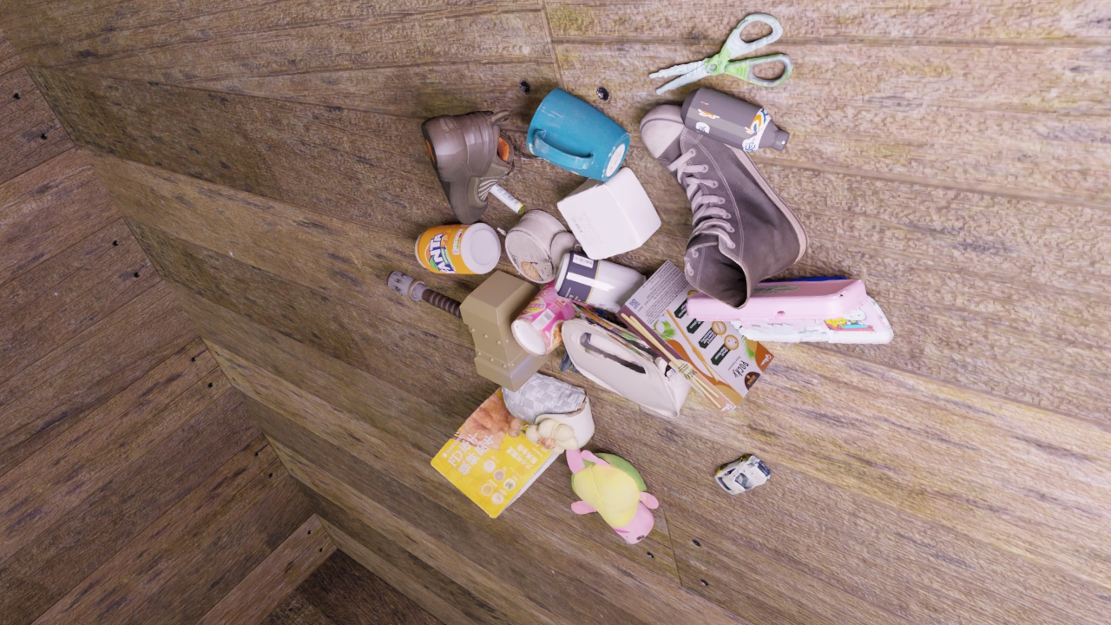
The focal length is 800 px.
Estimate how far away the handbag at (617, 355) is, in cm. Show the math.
Edge pixels: (561, 329), (687, 396)
True size across the view ≈ 19.8 cm
Size in pixels = √((687 − 561)² + (396 − 329)²) = 143 px
Depth = focal length × true size ÷ size in pixels = 800 × 19.8 ÷ 143 = 110.8 cm
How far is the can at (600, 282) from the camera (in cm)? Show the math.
Edge pixels: (561, 260), (642, 284)
True size across the view ≈ 11.5 cm
Size in pixels = √((642 − 561)² + (284 − 260)²) = 84 px
Depth = focal length × true size ÷ size in pixels = 800 × 11.5 ÷ 84 = 109.5 cm
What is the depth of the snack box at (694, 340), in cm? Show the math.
Edge pixels: (642, 285), (752, 387)
True size across the view ≈ 19.2 cm
Size in pixels = √((752 − 642)² + (387 − 285)²) = 150 px
Depth = focal length × true size ÷ size in pixels = 800 × 19.2 ÷ 150 = 102.4 cm
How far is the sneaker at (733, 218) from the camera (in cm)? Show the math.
Edge pixels: (643, 116), (770, 277)
True size across the view ≈ 22.2 cm
Size in pixels = √((770 − 643)² + (277 − 116)²) = 205 px
Depth = focal length × true size ÷ size in pixels = 800 × 22.2 ÷ 205 = 86.6 cm
